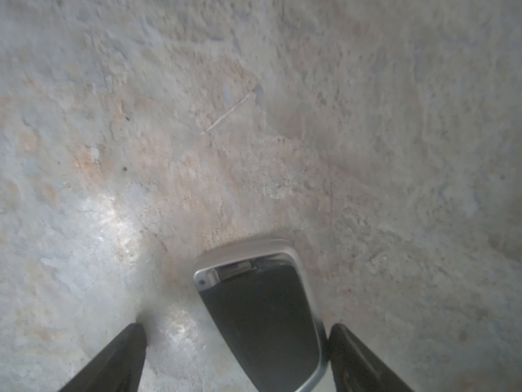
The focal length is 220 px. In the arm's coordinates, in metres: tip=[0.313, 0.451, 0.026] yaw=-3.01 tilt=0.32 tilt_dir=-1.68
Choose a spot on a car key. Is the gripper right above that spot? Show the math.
Car key: at (261, 316)
Going straight down, the gripper lands at: (236, 330)
Gap right in the picture ≈ 0.009 m
Gap up in the picture ≈ 0.010 m
Picture right, in the arm's axes = (cos(yaw), sin(yaw)) = (cos(-3.01), sin(-3.01)) = (-0.991, -0.131)
Picture up, in the arm's axes = (-sin(yaw), cos(yaw)) = (0.131, -0.991)
Move = gap right × picture right + gap up × picture up = 0.009 × (-0.991, -0.131) + 0.010 × (0.131, -0.991) = (-0.008, -0.011) m
New position = tip + move = (0.313, 0.451) + (-0.008, -0.011) = (0.305, 0.440) m
Distance to move = √((-0.008)² + (-0.011)²) = 0.014 m
Lined up (within 0.02 m)? 0.014 < 0.02, so yes
